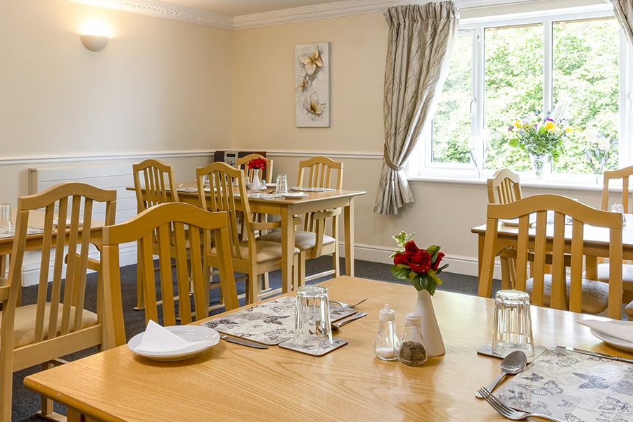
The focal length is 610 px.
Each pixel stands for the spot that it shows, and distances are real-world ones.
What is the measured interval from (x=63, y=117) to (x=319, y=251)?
2563 mm

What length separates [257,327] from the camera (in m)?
1.52

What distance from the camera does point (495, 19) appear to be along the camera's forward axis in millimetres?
4899

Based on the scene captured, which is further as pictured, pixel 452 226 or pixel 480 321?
pixel 452 226

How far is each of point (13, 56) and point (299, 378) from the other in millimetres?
4344

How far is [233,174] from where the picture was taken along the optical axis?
3.56 m

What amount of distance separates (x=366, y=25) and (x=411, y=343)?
4605 millimetres

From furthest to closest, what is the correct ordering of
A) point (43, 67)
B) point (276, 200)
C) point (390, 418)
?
point (43, 67), point (276, 200), point (390, 418)

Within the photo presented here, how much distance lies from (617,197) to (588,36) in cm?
126

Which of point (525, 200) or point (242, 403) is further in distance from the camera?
point (525, 200)

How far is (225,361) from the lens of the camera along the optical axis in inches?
52.0

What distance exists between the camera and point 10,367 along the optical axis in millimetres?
2152

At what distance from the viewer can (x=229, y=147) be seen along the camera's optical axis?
6.63 metres

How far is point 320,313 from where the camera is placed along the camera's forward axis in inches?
55.8

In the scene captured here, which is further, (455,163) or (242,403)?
(455,163)

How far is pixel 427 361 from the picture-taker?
1318 mm

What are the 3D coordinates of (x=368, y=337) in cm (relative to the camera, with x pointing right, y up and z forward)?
(12, -28, 146)

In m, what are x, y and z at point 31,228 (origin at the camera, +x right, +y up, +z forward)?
(-1.20, -0.06, 2.63)

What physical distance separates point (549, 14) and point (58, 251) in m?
4.06

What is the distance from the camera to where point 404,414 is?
1.08m

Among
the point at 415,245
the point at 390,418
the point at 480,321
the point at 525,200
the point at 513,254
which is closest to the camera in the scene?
the point at 390,418

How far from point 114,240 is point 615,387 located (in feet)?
3.60

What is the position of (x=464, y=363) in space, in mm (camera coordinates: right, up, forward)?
(308, -307, 1309)
